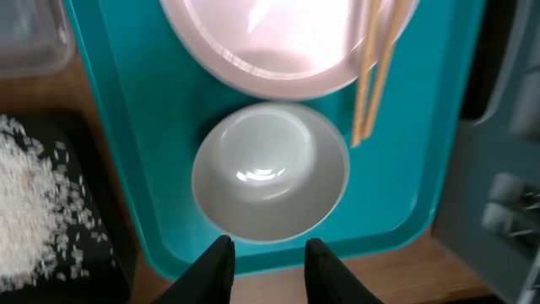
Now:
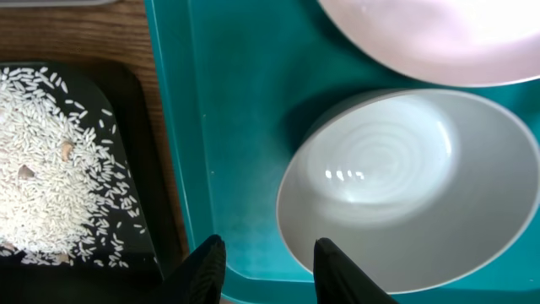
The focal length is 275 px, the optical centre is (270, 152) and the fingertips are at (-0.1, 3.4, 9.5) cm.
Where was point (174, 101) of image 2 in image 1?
[113, 130]
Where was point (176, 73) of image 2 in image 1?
[112, 110]
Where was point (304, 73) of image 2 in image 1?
[201, 101]
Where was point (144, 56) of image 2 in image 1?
[87, 102]
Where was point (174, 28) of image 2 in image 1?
[107, 82]
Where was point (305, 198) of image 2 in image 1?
[223, 188]
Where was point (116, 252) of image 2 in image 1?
[77, 264]
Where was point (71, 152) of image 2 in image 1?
[31, 182]
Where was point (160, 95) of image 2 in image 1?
[102, 126]
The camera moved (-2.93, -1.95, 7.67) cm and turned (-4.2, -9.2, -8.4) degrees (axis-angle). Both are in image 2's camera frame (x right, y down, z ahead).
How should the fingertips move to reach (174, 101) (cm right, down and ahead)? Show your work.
Match in image 1: (113, 130)
Lens distortion: small
Without the rotation = (113, 130) rotated by (4.2, 9.2, 8.4) degrees = (171, 94)
Disparity in y = 94 - 101 = -7 px, too small to triangulate
Depth by eye ≈ 15.0 cm
Right of the camera = (x - centre x) * depth / focal length = (174 - 270) * 15.0 / 275 = -5.2 cm
Down from the camera = (y - centre y) * depth / focal length = (101 - 152) * 15.0 / 275 = -2.8 cm
From the fingertips = (right, down, depth) - fingertips = (-5.2, -2.8, 15.0) - (-0.1, 3.4, 9.5) = (-5.1, -6.2, 5.5) cm
Is that point where the fingertips would close? no
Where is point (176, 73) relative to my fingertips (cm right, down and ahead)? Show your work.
Match in image 1: (112, 110)
Lens distortion: small
Without the rotation = (112, 110) rotated by (4.2, 9.2, 8.4) degrees = (173, 75)
Disparity in x = 173 - 176 = -3 px, too small to triangulate
Depth by eye ≈ 14.5 cm
Right of the camera = (x - centre x) * depth / focal length = (176 - 270) * 14.5 / 275 = -5.0 cm
Down from the camera = (y - centre y) * depth / focal length = (73 - 152) * 14.5 / 275 = -4.2 cm
From the fingertips = (right, down, depth) - fingertips = (-5.0, -4.2, 14.5) - (-0.1, 3.4, 9.5) = (-4.9, -7.6, 5.0) cm
Is that point where the fingertips would close? no
